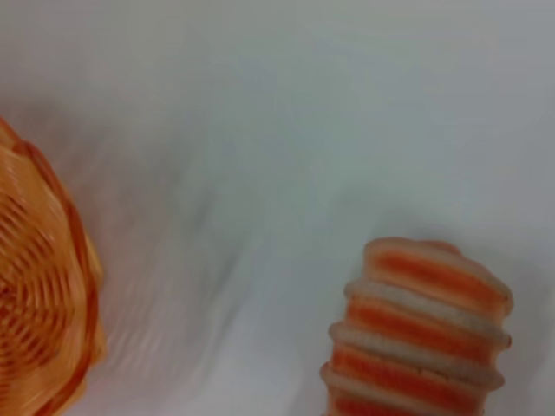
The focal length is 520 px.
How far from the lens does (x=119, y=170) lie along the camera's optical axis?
0.792 feet

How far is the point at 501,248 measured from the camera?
0.713 feet

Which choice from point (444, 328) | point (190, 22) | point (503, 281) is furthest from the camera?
point (190, 22)

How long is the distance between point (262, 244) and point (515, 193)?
10.9 centimetres

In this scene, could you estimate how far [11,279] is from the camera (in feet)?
0.724

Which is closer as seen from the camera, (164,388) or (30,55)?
(164,388)

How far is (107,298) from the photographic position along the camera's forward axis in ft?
0.754

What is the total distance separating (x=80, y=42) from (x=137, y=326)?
139 millimetres

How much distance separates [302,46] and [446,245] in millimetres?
113

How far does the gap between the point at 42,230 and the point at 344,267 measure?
5.01 inches

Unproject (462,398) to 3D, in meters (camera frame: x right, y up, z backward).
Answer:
(0.061, -0.065, -0.181)

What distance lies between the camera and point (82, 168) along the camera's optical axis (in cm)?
24.3

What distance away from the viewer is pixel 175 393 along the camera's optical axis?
219 mm

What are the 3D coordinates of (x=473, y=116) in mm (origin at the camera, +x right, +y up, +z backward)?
(82, 40, -229)

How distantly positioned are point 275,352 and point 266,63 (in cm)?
13.0

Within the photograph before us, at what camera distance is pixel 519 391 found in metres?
0.206

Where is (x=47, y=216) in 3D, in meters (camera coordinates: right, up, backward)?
(-0.094, -0.003, -0.211)

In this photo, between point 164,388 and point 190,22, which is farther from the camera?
point 190,22

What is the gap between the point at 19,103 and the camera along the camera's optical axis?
0.830ft

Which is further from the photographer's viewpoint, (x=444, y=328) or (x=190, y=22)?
(x=190, y=22)

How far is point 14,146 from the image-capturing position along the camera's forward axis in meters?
0.195

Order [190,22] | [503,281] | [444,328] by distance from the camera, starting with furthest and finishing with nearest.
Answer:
[190,22] → [503,281] → [444,328]

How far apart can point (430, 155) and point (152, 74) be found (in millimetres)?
133
